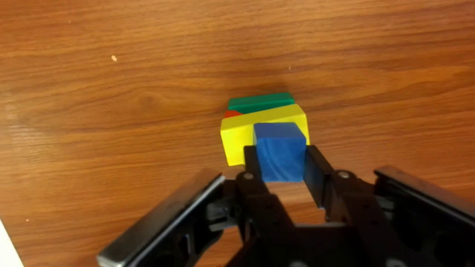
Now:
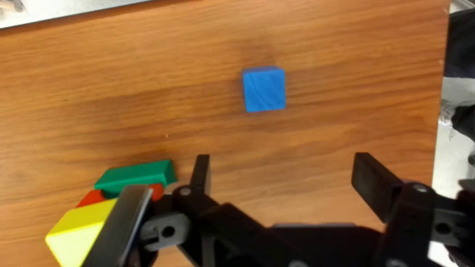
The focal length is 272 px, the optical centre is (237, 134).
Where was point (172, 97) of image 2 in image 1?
[302, 30]
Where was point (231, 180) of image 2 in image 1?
[340, 117]
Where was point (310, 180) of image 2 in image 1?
[413, 121]
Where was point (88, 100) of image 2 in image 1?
[226, 29]
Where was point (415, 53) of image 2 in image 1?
out of view
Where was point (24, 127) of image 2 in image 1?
[162, 53]
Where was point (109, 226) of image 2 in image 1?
on the gripper
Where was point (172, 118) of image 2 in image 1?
[298, 51]
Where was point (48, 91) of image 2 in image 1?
[191, 18]
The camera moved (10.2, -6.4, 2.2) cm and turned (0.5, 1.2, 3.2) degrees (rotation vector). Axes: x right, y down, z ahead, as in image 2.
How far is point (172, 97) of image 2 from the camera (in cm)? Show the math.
In image 1: (302, 30)
Lens distortion: small
With the camera's turn undone = (302, 30) rotated by (-0.5, -1.2, -3.2) degrees = (290, 30)
Parallax in x = 290 - 172 = 118 px
Pixels from centre = 290 - 237 = 53 px
Depth = (focal length · move right - pixels from centre · move ahead) / parallax = (272 · 10.2 - 53 · 2.2) / 118 = (2774.4 - 116.6) / 118 = 2657.8 / 118 = 22.5 cm
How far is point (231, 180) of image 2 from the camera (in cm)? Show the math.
In image 1: (340, 117)
Lens distortion: small
With the camera's turn undone = (340, 117) rotated by (-0.5, -1.2, -3.2) degrees = (332, 114)
Parallax in x = 332 - 231 = 101 px
Pixels from centre = 332 - 237 = 95 px
Depth = (focal length · move right - pixels from centre · move ahead) / parallax = (272 · 10.2 - 95 · 2.2) / 101 = (2774.4 - 209) / 101 = 2565.4 / 101 = 25.4 cm
